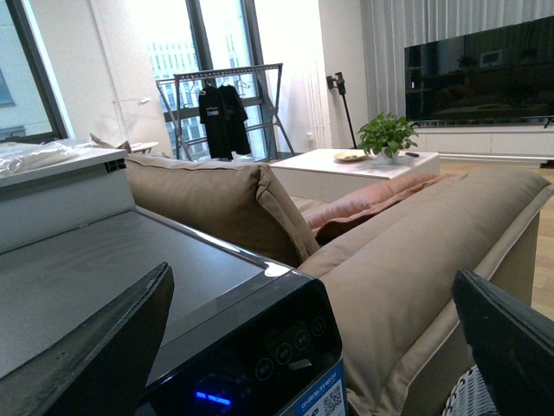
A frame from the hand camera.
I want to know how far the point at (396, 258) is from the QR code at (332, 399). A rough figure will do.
33 cm
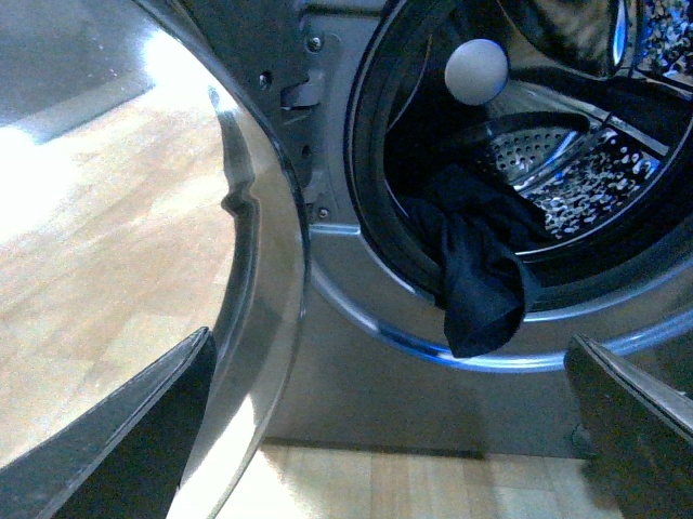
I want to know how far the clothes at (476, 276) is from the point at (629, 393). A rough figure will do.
38 cm
